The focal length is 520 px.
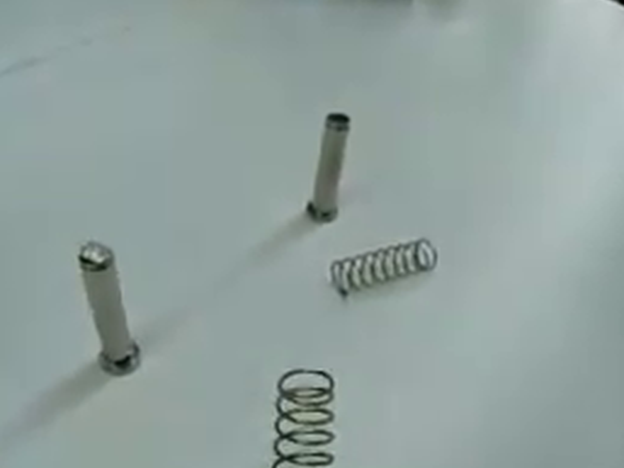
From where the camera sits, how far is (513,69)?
1.716 feet

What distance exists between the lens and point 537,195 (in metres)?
0.323

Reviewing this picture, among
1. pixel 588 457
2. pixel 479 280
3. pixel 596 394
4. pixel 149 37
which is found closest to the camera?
pixel 588 457

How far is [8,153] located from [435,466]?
302mm

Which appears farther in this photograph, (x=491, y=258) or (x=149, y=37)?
(x=149, y=37)

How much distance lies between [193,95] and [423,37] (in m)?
0.314

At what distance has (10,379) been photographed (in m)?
0.173

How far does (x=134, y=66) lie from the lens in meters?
0.403

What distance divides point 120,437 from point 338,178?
0.161 meters

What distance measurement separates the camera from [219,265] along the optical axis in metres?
0.237

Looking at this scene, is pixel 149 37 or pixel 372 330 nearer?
pixel 372 330

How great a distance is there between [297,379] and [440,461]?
0.064 m

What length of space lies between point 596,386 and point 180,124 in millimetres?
292

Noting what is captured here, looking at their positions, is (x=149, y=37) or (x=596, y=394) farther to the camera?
(x=149, y=37)

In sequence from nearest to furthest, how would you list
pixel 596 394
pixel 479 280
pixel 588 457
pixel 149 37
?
pixel 588 457, pixel 596 394, pixel 479 280, pixel 149 37

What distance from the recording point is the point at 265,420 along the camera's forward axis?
7.04 inches

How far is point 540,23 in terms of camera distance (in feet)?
2.516

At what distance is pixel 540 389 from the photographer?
202 mm

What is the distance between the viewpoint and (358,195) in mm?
293

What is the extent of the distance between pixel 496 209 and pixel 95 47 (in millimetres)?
383

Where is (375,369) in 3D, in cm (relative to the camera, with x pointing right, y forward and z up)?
(2.6, 20.2, -5.5)

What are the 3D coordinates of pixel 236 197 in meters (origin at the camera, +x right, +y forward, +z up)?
(-0.041, 0.278, 0.020)

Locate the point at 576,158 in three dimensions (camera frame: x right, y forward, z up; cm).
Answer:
(21.5, 37.7, 6.3)
